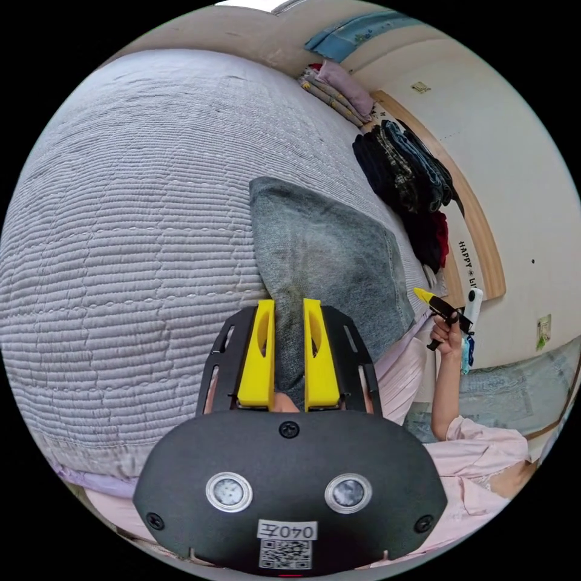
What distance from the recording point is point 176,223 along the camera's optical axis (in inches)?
5.79

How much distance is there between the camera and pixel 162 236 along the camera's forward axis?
136mm

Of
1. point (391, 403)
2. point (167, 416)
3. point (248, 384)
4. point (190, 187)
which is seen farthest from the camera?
point (391, 403)

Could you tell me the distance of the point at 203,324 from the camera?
0.482ft

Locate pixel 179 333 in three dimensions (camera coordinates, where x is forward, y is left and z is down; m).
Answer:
(0.132, 0.104, 0.034)

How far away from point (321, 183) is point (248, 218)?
257mm

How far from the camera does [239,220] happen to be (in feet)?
0.643

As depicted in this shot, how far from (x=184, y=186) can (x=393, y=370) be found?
2.270 ft

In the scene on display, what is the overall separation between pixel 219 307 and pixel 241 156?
0.841 feet

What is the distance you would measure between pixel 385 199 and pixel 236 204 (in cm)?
75.7

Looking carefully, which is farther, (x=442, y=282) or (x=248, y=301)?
(x=442, y=282)

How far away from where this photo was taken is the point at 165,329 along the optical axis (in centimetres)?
12.5

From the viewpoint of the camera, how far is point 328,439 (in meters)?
0.042

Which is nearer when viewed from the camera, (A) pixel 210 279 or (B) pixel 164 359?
(B) pixel 164 359

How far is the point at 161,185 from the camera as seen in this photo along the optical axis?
14.0cm

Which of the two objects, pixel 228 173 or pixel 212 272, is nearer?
pixel 212 272

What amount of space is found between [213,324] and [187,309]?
3.0 cm

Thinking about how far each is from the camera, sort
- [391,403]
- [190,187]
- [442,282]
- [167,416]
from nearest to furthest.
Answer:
[167,416], [190,187], [391,403], [442,282]

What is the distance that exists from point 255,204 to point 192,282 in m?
0.130

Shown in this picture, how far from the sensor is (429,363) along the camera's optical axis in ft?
2.585

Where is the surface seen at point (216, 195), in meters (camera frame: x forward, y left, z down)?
(0.183, 0.099, -0.127)

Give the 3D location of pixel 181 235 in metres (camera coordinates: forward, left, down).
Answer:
(0.149, 0.117, -0.063)

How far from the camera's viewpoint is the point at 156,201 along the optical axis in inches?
5.30
